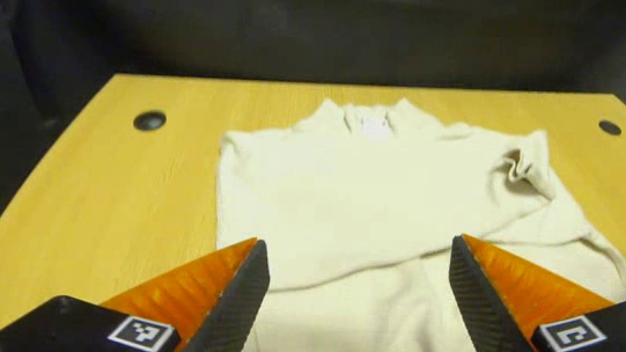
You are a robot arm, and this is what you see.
Tell me if point x=266, y=68 is beyond 40 cm from the camera. Write 1 for yes and 0 for no.

1

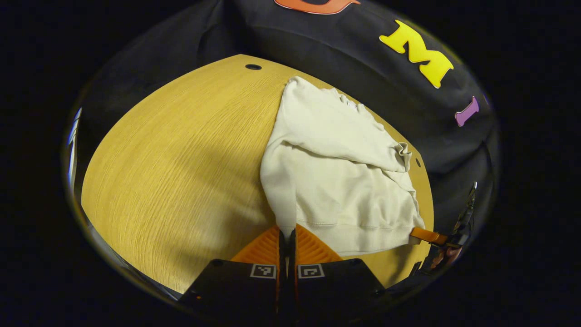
Tell me if point x=195, y=153 is beyond 8.3 cm from the camera. Write 1 for yes and 0 for no.

1

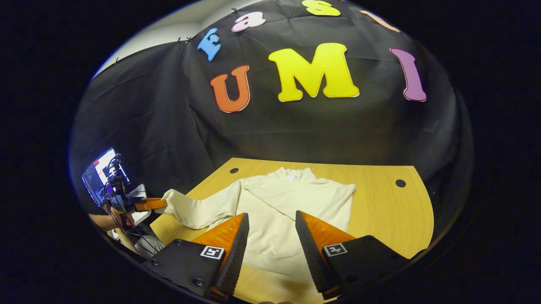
Tell me if point x=229, y=141 is beyond 210 cm from the camera. Write 1 for yes and 0 for no.

0

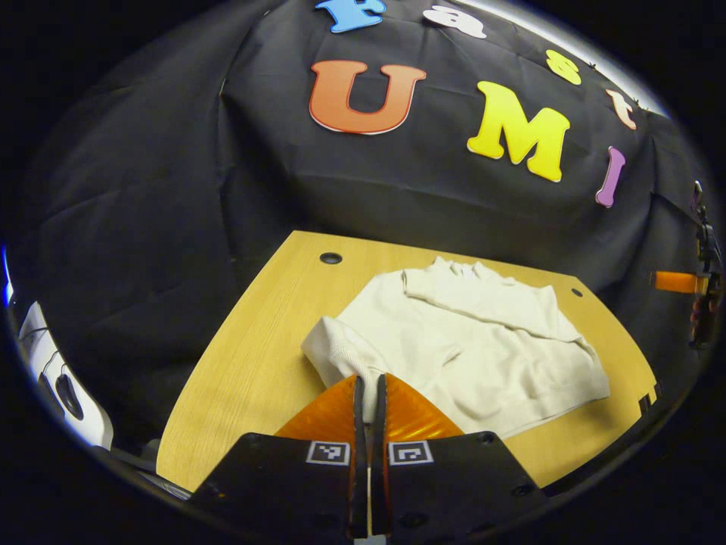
Tell me if point x=404, y=165 is beyond 80 cm from the camera. Write 1 for yes and 0 for no.

0

